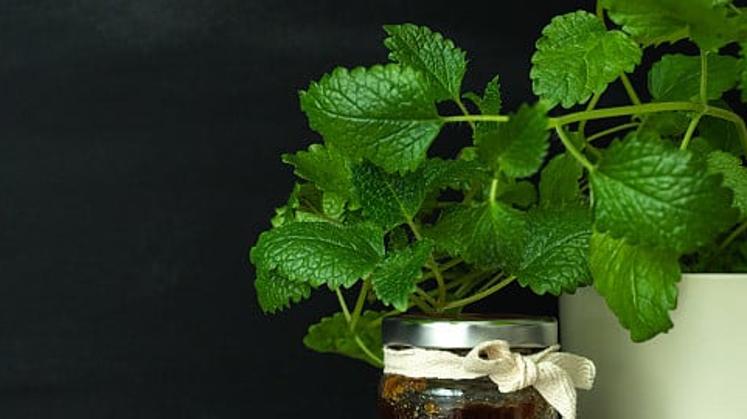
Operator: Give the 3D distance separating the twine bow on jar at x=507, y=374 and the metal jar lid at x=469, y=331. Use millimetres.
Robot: 21 mm
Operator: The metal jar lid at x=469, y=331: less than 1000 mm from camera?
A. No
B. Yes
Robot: B
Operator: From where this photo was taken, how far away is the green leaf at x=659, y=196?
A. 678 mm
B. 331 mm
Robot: A
